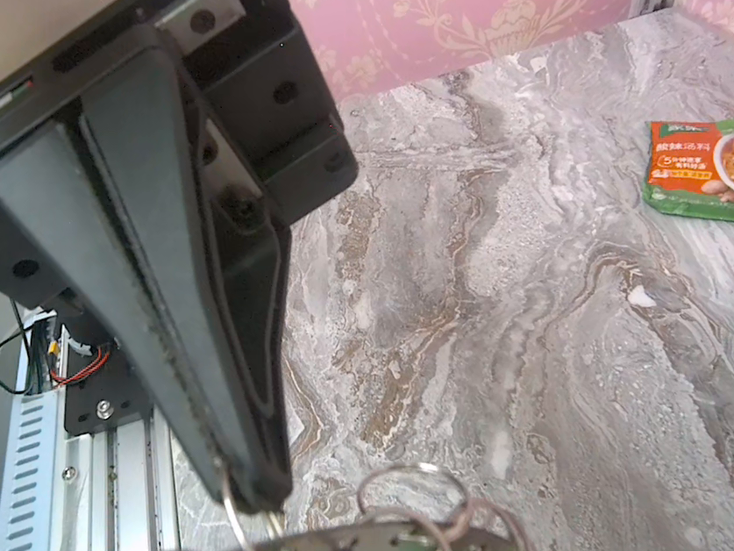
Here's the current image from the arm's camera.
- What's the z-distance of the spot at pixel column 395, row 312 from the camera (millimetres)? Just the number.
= 514
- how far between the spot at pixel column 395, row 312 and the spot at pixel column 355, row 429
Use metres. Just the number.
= 0.108
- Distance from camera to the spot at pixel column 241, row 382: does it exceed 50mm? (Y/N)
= Y
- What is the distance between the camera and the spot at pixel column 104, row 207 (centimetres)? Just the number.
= 10.9
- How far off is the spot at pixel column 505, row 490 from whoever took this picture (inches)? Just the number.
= 16.2
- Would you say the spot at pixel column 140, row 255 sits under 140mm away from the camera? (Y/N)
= Y
